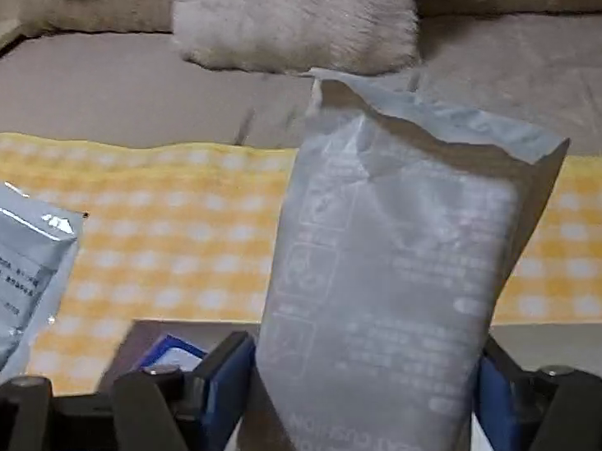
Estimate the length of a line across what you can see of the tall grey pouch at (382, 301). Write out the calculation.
True span ≈ 4.4 cm
Endpoints: (271, 274), (488, 327)
Span in pixels = √((488 - 271)² + (327 - 274)²) = 223 px
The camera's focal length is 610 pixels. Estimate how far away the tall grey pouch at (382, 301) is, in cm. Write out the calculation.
Depth = focal length × true span / span in pixels = 610 × 4.4 / 223 = 12.0 cm
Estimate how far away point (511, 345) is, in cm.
34.3
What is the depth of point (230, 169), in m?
0.590
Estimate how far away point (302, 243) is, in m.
0.121
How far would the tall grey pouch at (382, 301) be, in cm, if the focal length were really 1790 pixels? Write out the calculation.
Depth = focal length × true span / span in pixels = 1790 × 4.4 / 223 = 35.3 cm
